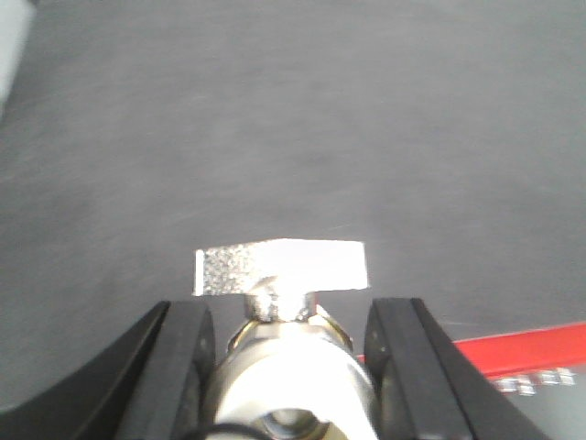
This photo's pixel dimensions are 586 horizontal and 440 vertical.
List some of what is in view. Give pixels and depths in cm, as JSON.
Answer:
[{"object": "silver valve", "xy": [280, 265], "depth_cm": 11.3}, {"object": "belt", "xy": [294, 118], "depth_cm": 55.0}]

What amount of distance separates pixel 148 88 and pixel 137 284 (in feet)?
0.920

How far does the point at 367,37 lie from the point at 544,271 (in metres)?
0.385

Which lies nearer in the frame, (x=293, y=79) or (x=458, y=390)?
(x=458, y=390)

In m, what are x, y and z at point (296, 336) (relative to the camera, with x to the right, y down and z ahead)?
(0.003, 0.030, 0.099)

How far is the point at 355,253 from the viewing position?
0.124m

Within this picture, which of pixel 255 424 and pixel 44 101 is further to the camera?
pixel 44 101

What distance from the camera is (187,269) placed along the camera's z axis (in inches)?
17.50

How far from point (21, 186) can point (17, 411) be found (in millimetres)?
508

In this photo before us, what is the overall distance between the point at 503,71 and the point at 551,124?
10.0cm

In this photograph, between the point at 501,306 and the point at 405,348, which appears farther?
the point at 501,306

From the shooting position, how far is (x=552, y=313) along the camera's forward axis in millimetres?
393

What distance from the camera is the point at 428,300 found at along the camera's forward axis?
0.406m

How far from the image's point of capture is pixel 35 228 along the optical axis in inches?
18.72

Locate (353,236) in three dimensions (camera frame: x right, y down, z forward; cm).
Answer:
(6.9, 3.5, 43.4)

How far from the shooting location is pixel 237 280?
0.114 metres

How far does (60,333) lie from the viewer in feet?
1.305

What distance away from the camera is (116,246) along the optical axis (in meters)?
0.463
